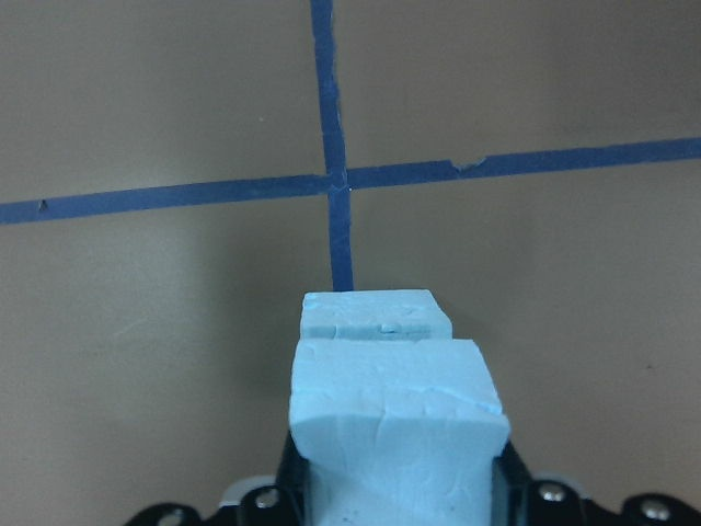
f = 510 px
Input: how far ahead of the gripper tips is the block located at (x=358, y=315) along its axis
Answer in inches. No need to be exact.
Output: 2 inches
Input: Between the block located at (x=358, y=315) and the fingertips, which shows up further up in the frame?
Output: The block located at (x=358, y=315)
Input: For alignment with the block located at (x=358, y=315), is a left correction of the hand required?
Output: Yes
